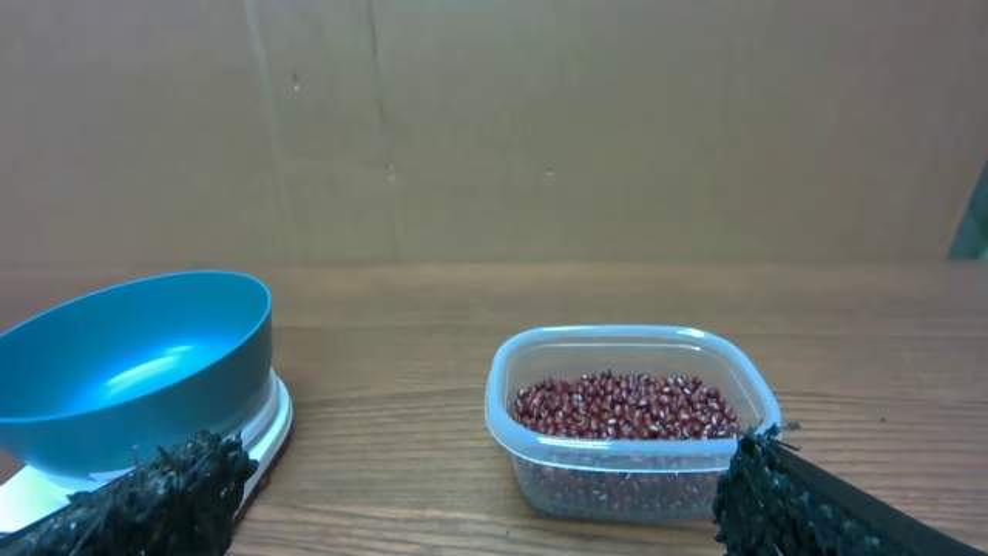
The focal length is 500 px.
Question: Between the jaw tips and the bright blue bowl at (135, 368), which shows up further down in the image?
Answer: In the image, the jaw tips appear further down.

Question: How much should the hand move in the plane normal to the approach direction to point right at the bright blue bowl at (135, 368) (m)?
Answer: The sideways and vertical offset from the gripper's axis to the bright blue bowl at (135, 368) is 0.267 metres left and 0.146 metres down.

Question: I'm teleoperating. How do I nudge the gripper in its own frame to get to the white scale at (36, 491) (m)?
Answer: To get to the white scale: 0.277 metres left, 0.175 metres down and 0.148 metres forward.

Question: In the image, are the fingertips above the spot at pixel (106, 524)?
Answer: Yes.

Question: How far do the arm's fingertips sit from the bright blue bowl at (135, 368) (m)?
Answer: Distance is 0.385 metres.

